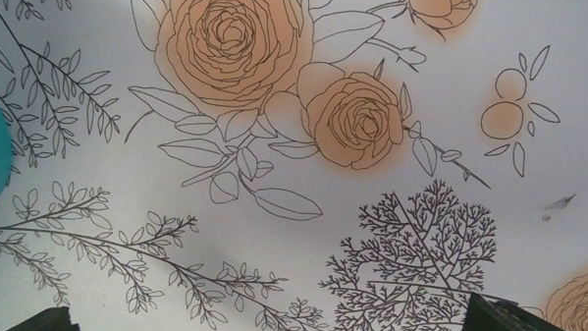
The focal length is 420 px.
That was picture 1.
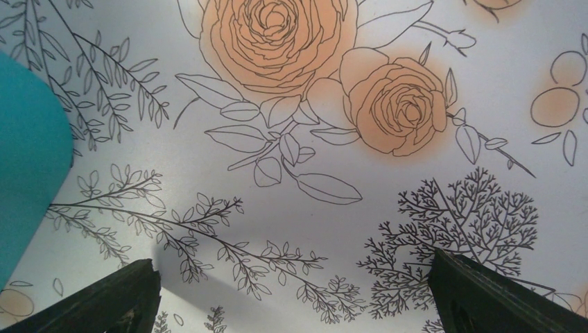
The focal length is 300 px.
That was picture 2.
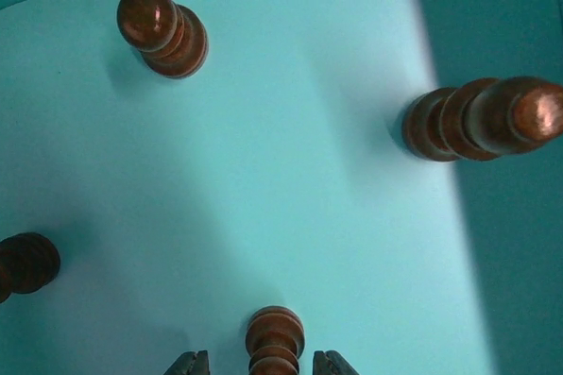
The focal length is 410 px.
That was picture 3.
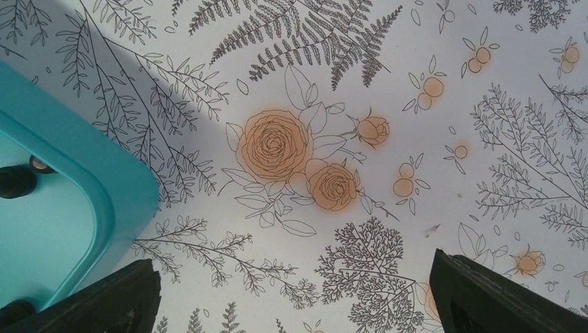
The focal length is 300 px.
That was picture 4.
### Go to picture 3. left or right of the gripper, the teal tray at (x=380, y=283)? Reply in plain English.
Right, judging by the image.

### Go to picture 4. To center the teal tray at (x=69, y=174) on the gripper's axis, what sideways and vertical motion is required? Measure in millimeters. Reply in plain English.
Slide 78 mm left and 28 mm up.

